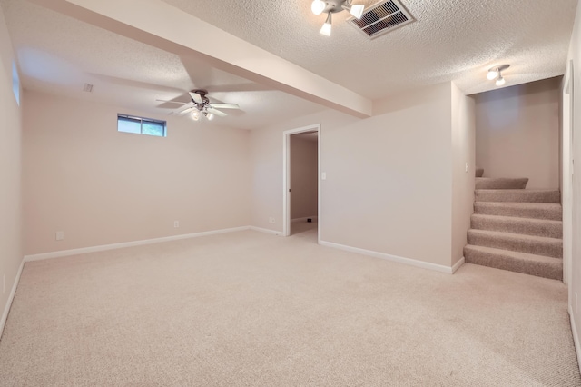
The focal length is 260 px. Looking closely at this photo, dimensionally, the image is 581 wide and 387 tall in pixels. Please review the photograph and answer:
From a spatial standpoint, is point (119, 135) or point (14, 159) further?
point (119, 135)

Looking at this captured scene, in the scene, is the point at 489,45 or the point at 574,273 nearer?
the point at 574,273

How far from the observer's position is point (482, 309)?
230 cm

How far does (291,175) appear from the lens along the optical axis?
7.41 meters

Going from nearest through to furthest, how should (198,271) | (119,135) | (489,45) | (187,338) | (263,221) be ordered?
1. (187,338)
2. (489,45)
3. (198,271)
4. (119,135)
5. (263,221)

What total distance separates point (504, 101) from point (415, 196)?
285cm

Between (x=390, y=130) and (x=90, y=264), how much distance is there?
451 cm

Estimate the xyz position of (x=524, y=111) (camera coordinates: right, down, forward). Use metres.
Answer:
(3.92, -1.38, 4.39)

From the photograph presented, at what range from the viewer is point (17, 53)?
8.29ft

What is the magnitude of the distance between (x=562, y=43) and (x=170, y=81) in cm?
394

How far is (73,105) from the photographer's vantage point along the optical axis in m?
3.97

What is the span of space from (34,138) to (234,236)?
3426 mm

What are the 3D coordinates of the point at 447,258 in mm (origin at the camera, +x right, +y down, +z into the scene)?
(1937, 803, 3236)

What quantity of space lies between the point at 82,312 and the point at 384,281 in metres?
2.94

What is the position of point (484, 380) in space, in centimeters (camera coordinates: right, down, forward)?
(110, 106, 148)

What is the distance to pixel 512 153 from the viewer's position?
14.8 ft

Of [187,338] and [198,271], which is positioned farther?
[198,271]

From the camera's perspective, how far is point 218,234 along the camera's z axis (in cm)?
555

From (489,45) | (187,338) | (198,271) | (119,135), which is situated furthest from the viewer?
(119,135)

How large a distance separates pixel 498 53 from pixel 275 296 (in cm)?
315

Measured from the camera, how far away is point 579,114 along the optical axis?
1.67 meters

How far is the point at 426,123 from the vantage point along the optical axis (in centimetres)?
337

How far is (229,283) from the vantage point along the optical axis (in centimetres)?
288
